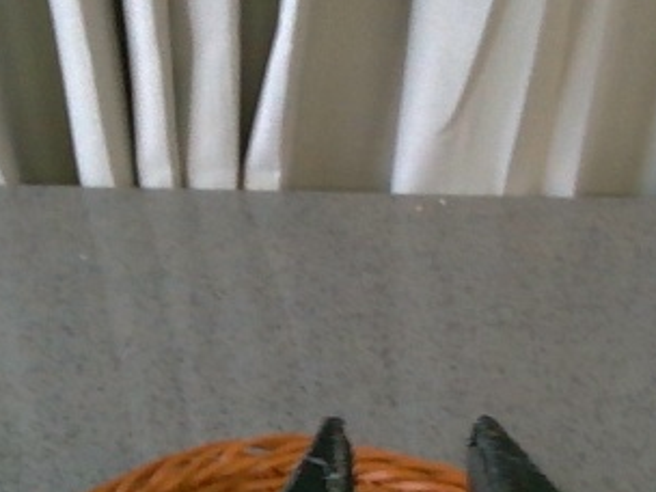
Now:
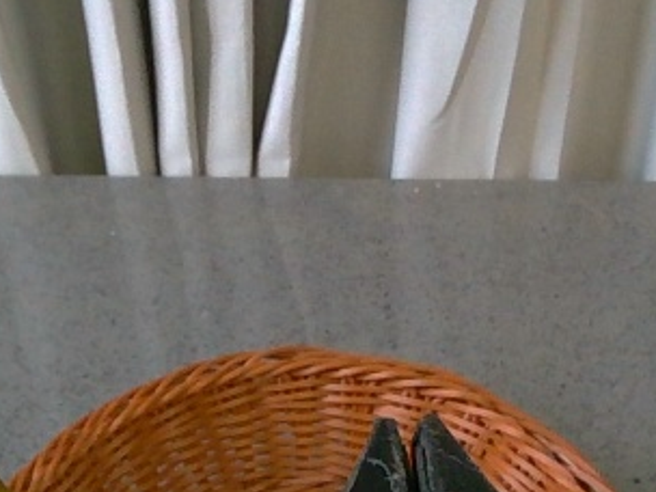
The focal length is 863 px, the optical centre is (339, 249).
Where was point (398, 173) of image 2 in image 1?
[399, 188]
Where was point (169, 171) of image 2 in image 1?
[147, 182]
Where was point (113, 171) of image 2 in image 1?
[86, 181]
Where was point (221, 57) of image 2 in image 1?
[203, 61]
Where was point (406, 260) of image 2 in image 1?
[407, 294]
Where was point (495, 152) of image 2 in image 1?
[506, 165]
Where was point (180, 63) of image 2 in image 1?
[157, 67]
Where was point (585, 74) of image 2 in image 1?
[608, 84]
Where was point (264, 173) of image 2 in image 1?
[252, 186]
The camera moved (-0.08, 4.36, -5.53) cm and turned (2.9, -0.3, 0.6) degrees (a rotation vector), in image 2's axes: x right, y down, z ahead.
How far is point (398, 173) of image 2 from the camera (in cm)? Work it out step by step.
In image 1: (399, 188)
Lens distortion: small
Corrected for the turn = (399, 188) rotated by (-2.9, 0.3, -0.6) degrees = (403, 231)
Parallax in y = 231 - 173 = 58 px
Pixels from centre = 231 - 249 = -18 px
Depth = (focal length * move down - pixels from centre * move ahead) / parallax = (863 * 4.36 - (-18) * (-5.53)) / 58 = (3762.68 - 99.54) / 58 = 3663.14 / 58 = 63.2 cm
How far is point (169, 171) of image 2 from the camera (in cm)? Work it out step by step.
In image 1: (147, 182)
Lens distortion: small
Corrected for the turn = (147, 182) rotated by (-2.9, 0.3, -0.6) degrees = (152, 228)
Parallax in y = 228 - 171 = 57 px
Pixels from centre = 228 - 249 = -21 px
Depth = (focal length * move down - pixels from centre * move ahead) / parallax = (863 * 4.36 - (-21) * (-5.53)) / 57 = (3762.68 - 116.13) / 57 = 3646.55 / 57 = 64.0 cm
